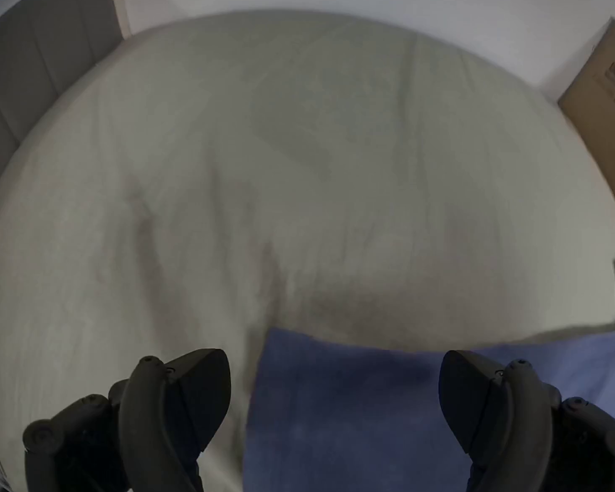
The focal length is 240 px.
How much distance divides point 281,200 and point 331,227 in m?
0.039

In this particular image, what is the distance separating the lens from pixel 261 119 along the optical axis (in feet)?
0.636

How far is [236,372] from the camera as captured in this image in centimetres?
11.3

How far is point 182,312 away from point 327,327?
0.083m

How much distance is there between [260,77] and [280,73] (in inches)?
0.96

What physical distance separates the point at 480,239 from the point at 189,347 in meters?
0.211

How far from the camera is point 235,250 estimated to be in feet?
0.463

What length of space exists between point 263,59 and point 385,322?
0.334m

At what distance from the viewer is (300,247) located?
0.144 m

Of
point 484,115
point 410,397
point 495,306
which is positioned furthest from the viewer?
point 484,115

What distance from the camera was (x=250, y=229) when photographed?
0.484 feet

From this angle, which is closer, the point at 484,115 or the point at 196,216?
the point at 196,216

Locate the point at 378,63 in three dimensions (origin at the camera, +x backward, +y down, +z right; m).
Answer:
(-0.267, -0.264, 0.094)

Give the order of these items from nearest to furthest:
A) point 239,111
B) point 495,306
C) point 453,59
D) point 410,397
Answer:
point 410,397 < point 495,306 < point 239,111 < point 453,59

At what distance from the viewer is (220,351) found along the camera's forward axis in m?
0.098

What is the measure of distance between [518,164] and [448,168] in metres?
0.131

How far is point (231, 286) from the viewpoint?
0.132m

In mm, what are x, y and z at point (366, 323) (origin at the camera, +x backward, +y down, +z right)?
(-126, 44, 32)

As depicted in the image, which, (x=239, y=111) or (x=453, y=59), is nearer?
(x=239, y=111)

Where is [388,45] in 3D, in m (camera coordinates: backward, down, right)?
(-0.311, -0.361, 0.134)

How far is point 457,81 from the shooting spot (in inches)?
10.90

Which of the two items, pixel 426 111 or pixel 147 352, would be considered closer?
pixel 147 352

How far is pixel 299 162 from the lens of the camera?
17.3cm
